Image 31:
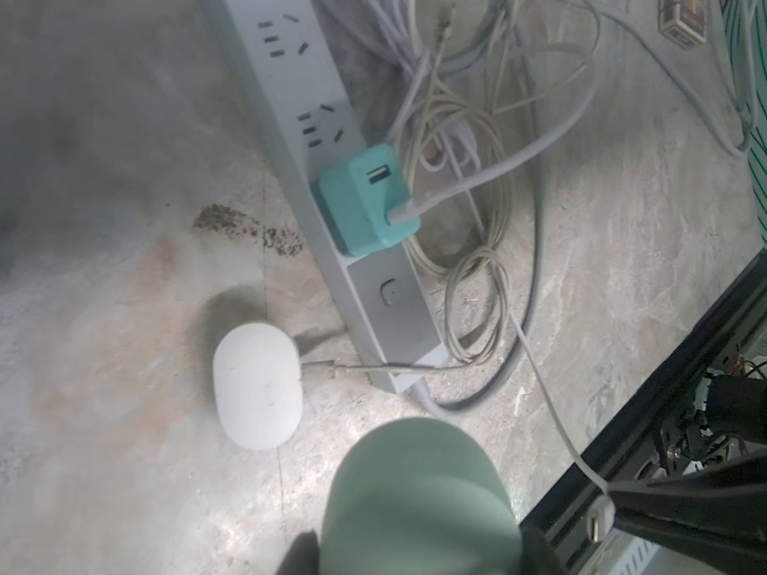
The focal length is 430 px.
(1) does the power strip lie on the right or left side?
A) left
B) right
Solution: A) left
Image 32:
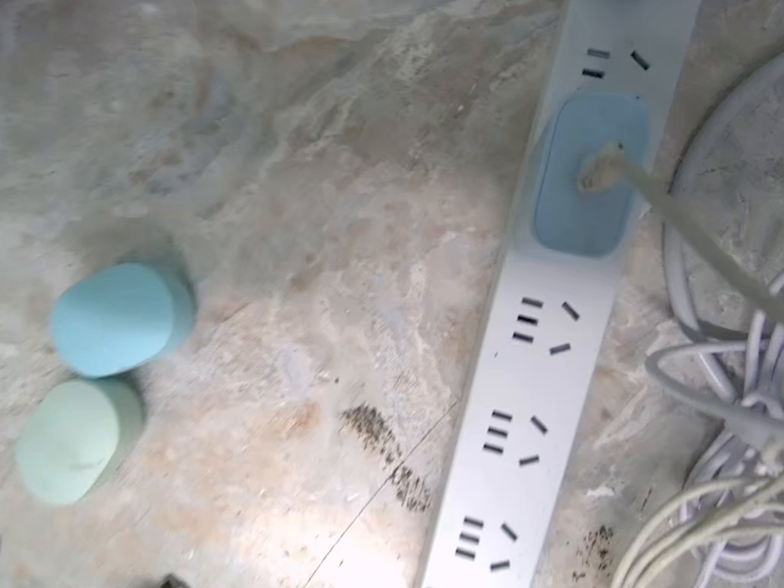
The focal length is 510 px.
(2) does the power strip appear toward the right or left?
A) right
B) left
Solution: A) right
